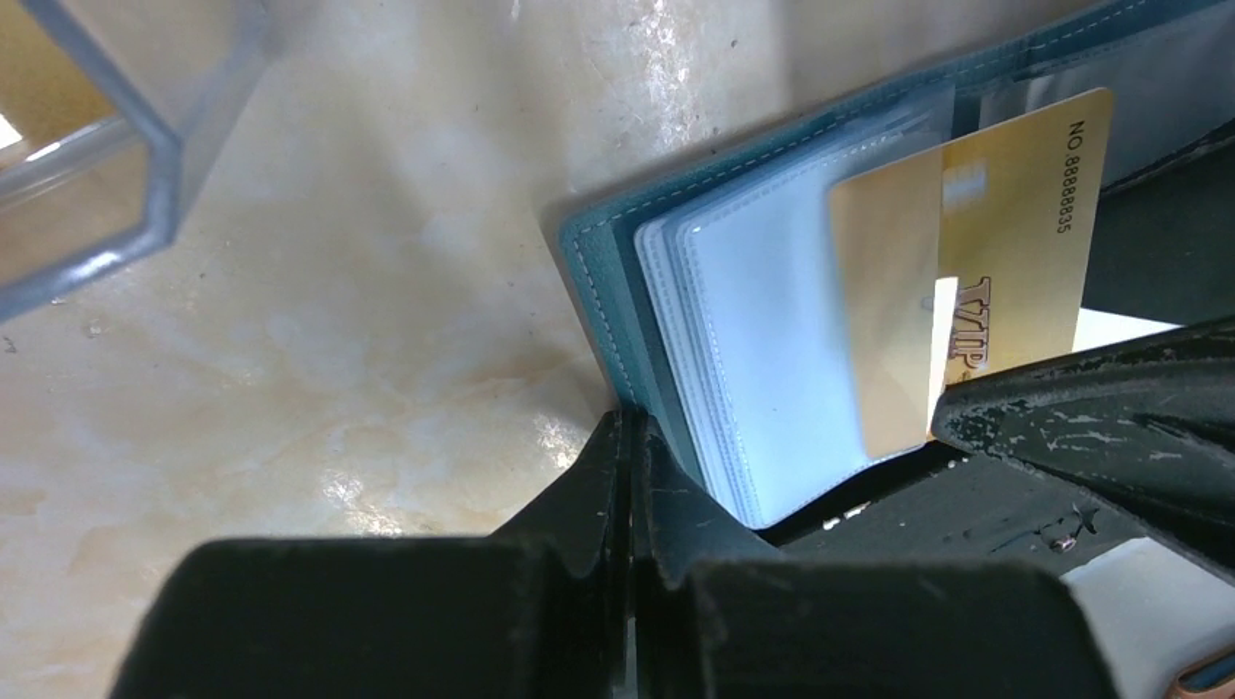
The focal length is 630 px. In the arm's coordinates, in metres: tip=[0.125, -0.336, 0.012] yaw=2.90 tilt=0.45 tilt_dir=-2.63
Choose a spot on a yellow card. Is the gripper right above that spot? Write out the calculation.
Yellow card: at (1023, 168)
Going straight down, the gripper lands at: (624, 425)
Offset right in the image ≈ 0.074 m
Offset up in the image ≈ 0.062 m
Image right, in the arm's axes = (cos(yaw), sin(yaw)) = (cos(2.90), sin(2.90)) = (-0.971, 0.239)
Image up, in the arm's axes = (-sin(yaw), cos(yaw)) = (-0.239, -0.971)
Move = offset right * image right + offset up * image up = 0.074 * (-0.971, 0.239) + 0.062 * (-0.239, -0.971) = (-0.087, -0.043) m
Target = tip + move = (0.125, -0.336) + (-0.087, -0.043) = (0.038, -0.379) m
Length of the move = sqrt((-0.087)^2 + (-0.043)^2) = 0.097 m
Lined up (within 0.02 m)? 0.097 >= 0.02, so no
